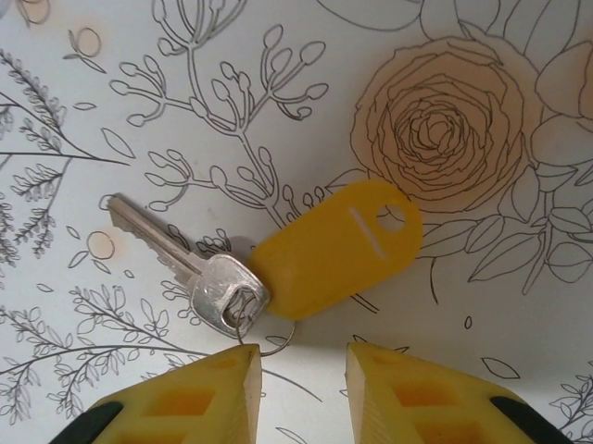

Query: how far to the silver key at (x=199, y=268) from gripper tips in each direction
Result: left: 2.9 centimetres, up: 1.7 centimetres, forward: 1.6 centimetres
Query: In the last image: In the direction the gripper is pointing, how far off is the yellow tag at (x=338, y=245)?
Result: 0.8 centimetres
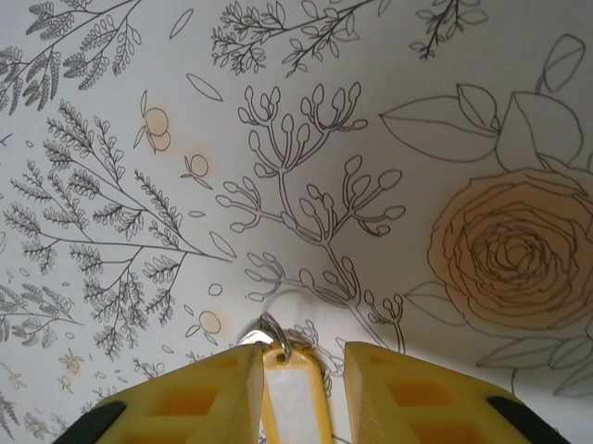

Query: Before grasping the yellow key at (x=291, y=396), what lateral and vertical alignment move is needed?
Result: left: 0.4 centimetres, down: 3.2 centimetres
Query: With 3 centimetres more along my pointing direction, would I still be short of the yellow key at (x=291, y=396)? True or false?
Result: false
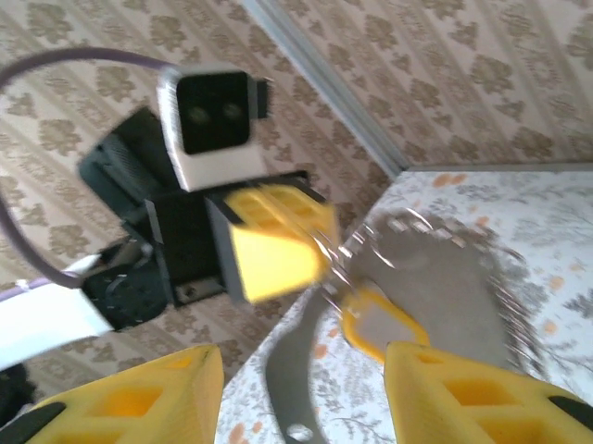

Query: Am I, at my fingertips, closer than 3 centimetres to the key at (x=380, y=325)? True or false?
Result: false
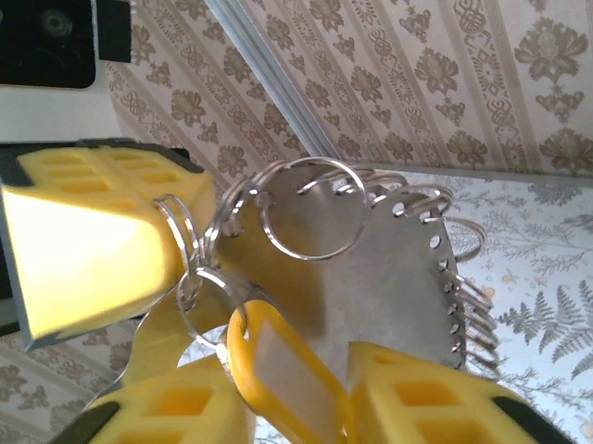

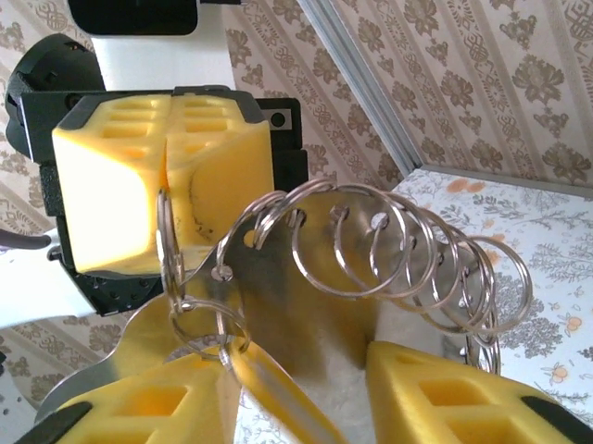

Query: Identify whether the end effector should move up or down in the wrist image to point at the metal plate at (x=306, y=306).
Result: up
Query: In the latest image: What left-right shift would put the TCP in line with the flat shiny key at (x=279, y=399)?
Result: left: 0.6 centimetres
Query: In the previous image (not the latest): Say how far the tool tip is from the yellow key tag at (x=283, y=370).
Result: 2.1 centimetres
